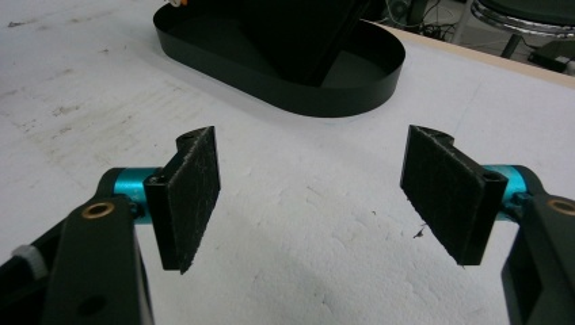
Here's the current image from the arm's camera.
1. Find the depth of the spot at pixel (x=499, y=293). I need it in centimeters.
It's roughly 15.3 cm from the lens.
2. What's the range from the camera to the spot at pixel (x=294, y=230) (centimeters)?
About 17.9 cm from the camera.
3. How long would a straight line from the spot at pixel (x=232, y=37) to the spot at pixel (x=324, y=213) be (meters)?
Roughly 0.278 m.
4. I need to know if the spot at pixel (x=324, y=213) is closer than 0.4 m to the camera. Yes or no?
Yes
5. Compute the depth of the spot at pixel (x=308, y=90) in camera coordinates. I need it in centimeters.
The depth is 23.9 cm.
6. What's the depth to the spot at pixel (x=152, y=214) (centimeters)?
It's 7.5 cm away.
